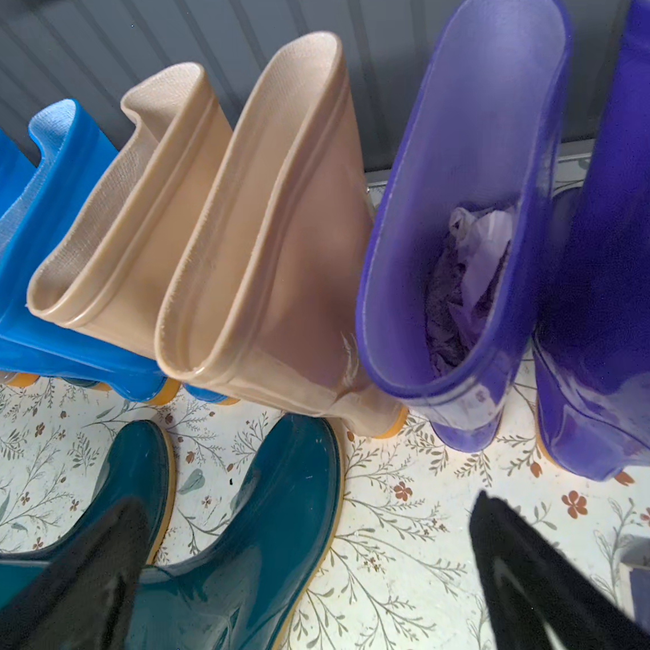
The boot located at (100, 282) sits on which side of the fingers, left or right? left
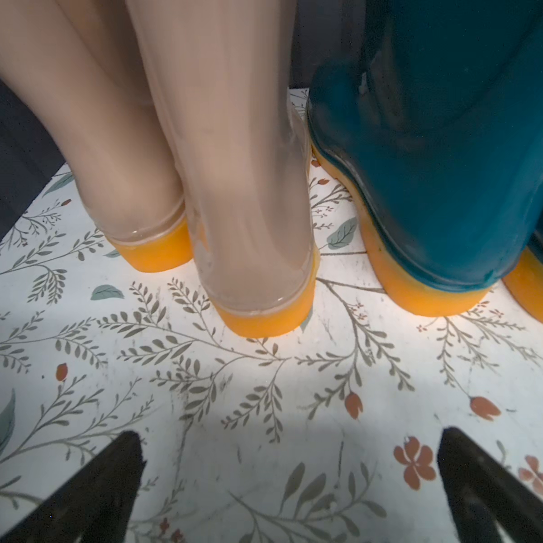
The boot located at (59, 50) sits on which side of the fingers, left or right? left
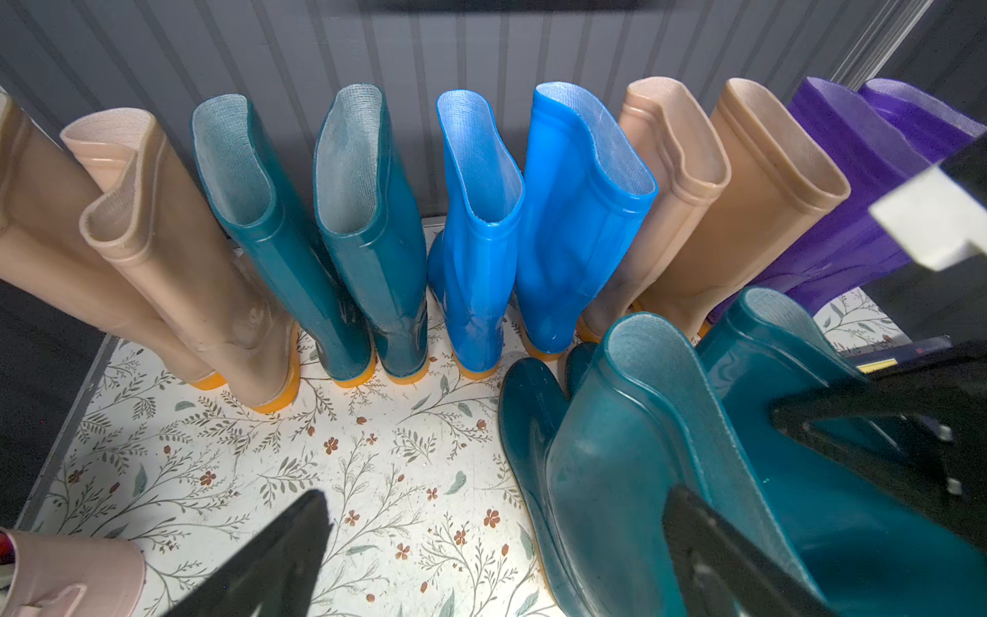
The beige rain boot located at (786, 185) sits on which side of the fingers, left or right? right
